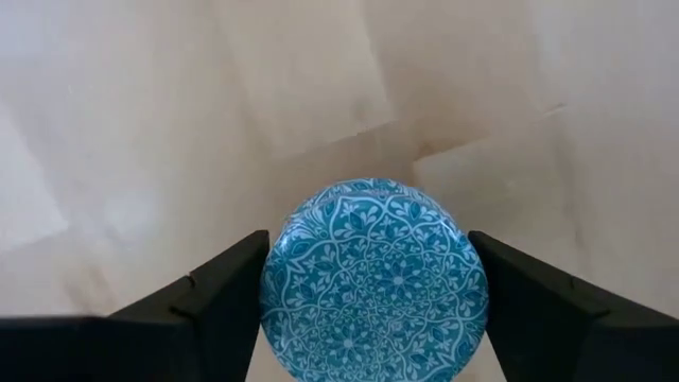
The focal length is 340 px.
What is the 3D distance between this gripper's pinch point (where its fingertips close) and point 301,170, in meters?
0.04

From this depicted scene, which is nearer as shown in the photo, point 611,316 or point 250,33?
point 611,316

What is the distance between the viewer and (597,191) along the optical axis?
112 mm

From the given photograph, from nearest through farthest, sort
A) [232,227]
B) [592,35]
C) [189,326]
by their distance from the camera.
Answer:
[189,326] → [592,35] → [232,227]

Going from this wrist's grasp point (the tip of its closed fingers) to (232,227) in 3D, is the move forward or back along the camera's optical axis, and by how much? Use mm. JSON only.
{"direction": "forward", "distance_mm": 22}

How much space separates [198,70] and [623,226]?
0.15 m

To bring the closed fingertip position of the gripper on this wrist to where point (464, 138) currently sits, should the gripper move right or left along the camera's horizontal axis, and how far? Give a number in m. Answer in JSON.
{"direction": "right", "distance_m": 0.031}

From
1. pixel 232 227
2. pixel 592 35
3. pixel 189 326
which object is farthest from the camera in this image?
pixel 232 227

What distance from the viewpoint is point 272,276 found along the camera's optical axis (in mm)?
84

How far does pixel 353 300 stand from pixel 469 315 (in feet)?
0.09

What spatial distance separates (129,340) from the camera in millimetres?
43

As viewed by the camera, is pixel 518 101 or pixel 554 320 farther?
pixel 518 101

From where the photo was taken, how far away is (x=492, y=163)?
0.11 metres

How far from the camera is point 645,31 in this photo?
9.9 cm

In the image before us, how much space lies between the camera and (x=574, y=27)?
10.1 cm

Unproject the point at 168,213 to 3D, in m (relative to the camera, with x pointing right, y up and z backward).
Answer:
(-0.066, -0.009, -0.134)

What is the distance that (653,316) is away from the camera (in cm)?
6.0

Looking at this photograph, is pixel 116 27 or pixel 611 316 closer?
pixel 611 316

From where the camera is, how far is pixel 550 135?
0.11m

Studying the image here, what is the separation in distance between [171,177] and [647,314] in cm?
14.0

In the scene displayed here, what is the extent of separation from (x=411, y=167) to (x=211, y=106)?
73mm

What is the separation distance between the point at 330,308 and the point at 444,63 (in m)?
0.08

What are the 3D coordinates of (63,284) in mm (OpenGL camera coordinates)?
(-121, -42, -149)

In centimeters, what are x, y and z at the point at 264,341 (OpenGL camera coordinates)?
(-3.0, -6.3, -14.2)

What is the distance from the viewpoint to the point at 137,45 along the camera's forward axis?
0.12 meters

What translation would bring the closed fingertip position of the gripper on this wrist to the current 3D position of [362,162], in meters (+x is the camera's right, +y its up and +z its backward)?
(-0.002, 0.028, -0.010)
